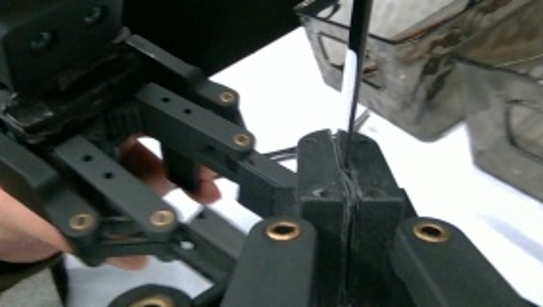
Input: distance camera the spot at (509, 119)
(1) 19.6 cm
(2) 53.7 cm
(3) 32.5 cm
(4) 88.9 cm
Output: (1)
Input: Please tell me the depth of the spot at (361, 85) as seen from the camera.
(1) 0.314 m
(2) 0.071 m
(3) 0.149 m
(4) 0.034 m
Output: (1)
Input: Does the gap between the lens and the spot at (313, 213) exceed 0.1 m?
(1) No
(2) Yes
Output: (1)
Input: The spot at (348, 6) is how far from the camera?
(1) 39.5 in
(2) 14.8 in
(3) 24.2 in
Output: (2)
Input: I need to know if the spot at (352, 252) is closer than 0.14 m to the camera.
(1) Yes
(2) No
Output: (1)
